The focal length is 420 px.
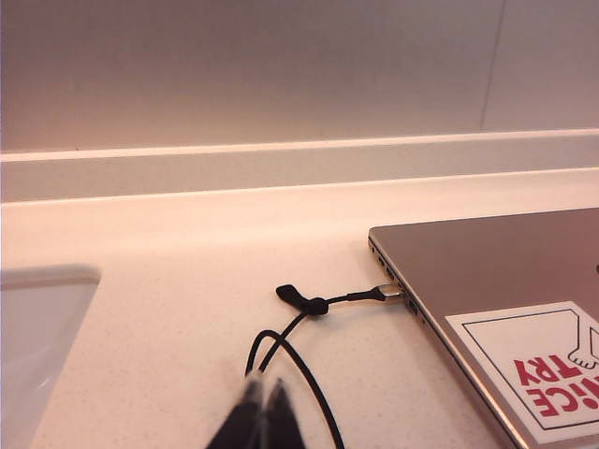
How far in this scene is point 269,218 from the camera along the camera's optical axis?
445 mm

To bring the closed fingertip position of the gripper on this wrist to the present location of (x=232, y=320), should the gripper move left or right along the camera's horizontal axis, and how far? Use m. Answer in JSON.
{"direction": "left", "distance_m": 0.043}

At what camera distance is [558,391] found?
8.46 inches

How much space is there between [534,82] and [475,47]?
3.95 inches

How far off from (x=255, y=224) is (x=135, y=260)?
0.12 metres

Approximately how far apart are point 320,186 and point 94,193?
0.26 m

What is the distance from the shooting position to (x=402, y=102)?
0.52 meters

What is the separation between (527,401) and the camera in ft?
0.69

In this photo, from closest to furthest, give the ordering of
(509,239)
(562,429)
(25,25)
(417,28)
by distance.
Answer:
(562,429) < (509,239) < (25,25) < (417,28)

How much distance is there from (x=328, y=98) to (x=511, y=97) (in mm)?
239

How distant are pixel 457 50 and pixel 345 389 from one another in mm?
425

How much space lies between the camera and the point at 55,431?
214 millimetres

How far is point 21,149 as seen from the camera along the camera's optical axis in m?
0.46

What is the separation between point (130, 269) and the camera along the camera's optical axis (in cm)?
35.4

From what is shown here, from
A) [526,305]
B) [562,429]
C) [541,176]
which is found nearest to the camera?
[562,429]

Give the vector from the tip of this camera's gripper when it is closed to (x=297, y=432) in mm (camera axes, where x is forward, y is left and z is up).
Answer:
(119, -4, -66)

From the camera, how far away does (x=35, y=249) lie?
0.39 metres

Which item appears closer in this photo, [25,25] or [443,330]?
[443,330]

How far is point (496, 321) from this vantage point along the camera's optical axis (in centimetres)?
26.4

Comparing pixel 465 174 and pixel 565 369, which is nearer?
pixel 565 369

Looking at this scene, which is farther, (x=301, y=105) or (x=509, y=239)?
(x=301, y=105)

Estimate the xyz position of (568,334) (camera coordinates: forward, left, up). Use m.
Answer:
(0.253, -0.155, -0.065)

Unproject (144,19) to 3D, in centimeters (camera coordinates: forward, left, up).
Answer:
(42.6, 16.2, 20.6)

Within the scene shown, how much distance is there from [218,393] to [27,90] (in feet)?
1.27

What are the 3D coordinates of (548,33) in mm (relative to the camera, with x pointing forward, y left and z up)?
(513, -291, 232)

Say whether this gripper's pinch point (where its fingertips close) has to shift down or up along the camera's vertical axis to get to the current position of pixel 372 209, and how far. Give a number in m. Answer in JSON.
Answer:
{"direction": "up", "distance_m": 0.056}

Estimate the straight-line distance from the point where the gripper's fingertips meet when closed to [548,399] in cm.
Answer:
17.9
